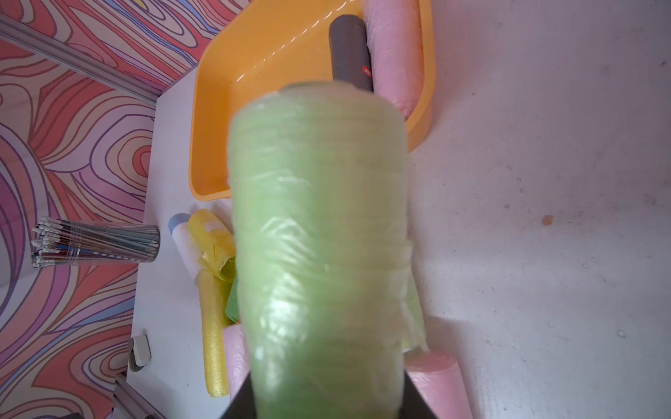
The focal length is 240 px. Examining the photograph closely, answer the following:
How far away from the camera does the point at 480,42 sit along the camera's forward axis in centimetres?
22.4

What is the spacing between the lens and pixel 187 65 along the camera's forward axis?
2.007ft

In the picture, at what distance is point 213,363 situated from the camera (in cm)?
32.8

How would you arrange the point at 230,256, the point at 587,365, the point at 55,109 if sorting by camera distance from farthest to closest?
the point at 55,109 → the point at 230,256 → the point at 587,365

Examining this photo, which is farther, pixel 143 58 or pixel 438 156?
pixel 143 58

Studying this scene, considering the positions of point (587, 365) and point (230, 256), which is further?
point (230, 256)

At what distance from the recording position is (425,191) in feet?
0.77

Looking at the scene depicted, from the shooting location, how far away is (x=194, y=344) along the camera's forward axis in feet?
1.41

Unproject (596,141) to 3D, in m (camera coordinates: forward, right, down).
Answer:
(0.173, 0.201, -0.046)

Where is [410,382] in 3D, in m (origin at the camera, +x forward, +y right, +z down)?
(0.066, 0.024, 0.045)

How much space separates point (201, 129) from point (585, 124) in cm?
45.8

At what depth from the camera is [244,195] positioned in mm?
64

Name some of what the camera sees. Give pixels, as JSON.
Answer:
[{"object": "roll", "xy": [319, 224]}]

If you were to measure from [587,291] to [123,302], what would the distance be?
2.871 ft

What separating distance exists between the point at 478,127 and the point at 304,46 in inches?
10.64

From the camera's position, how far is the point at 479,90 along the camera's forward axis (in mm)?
220

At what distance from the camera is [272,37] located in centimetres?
35.9

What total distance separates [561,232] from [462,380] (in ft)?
0.45
